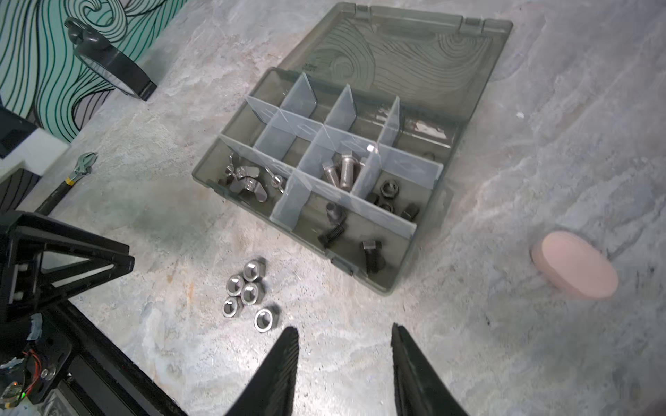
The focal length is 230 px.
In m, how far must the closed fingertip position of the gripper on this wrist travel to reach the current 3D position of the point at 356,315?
0.174

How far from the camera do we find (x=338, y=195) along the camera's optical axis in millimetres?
264

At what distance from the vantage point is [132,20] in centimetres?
57.0

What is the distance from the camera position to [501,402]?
204mm

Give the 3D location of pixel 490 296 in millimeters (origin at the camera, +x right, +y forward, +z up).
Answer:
(148, 234, -86)

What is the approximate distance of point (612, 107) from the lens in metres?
0.273

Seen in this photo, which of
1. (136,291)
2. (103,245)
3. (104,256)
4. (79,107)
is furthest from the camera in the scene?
(79,107)

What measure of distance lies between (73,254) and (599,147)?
0.527 meters

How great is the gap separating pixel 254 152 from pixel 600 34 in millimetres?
480

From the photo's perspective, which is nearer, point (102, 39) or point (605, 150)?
point (605, 150)

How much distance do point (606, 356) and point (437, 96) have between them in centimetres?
30.9

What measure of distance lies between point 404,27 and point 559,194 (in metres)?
0.331

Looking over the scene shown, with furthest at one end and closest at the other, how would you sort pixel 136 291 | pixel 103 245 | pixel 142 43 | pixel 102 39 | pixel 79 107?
pixel 142 43 → pixel 79 107 → pixel 102 39 → pixel 136 291 → pixel 103 245

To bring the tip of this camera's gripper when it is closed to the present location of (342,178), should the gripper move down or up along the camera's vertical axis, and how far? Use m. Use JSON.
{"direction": "up", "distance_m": 0.080}

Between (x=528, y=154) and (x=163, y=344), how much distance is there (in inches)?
19.48

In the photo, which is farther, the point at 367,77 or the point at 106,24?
the point at 106,24

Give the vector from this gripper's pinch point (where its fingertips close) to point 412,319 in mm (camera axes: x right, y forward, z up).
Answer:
(74, 148, -61)

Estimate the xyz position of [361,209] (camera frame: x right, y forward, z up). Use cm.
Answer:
(2.2, 26.6, -0.6)

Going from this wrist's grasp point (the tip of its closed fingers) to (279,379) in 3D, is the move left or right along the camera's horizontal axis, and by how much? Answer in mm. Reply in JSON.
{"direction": "left", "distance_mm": 17}

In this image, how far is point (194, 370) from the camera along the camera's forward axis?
274 mm

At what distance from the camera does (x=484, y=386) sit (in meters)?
0.211

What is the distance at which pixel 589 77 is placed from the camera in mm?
293

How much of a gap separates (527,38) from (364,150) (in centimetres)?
29.1

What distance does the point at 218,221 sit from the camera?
34.2 centimetres

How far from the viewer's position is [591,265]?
0.204m

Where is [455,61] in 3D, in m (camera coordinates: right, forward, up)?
(0.167, 0.346, 0.197)

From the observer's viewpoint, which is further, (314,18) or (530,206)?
(314,18)
